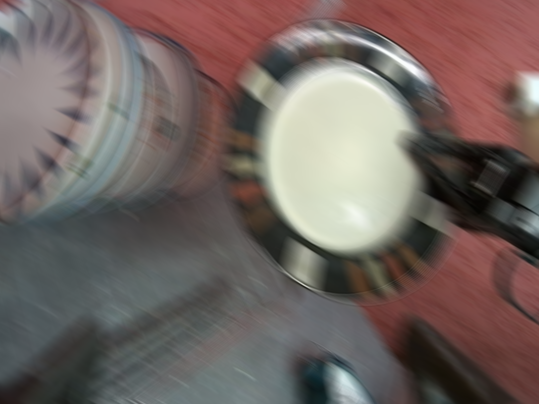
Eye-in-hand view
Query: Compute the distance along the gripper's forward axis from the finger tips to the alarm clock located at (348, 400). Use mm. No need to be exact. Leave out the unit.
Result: 160
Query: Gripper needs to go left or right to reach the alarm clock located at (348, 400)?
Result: right
